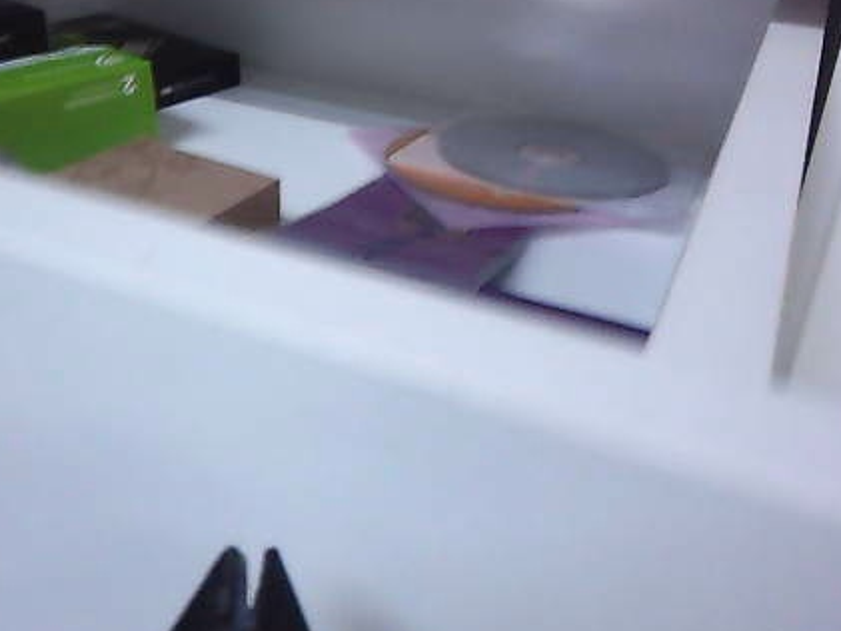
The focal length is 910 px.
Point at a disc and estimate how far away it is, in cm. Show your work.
Location: (548, 158)
Opposite edges: (439, 143), (668, 175)
Apparent size = √((668 − 439)² + (175 − 143)²) = 231 px
Physical size ≈ 11.6 cm
Depth = focal length × physical size / apparent size = 910 × 11.6 / 231 = 45.7 cm
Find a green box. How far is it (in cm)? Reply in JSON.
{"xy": [50, 110], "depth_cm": 42.5}
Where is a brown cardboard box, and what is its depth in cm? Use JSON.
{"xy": [148, 170], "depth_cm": 39.0}
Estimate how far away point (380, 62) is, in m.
0.533
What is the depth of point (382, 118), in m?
0.528
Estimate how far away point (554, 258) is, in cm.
37.9
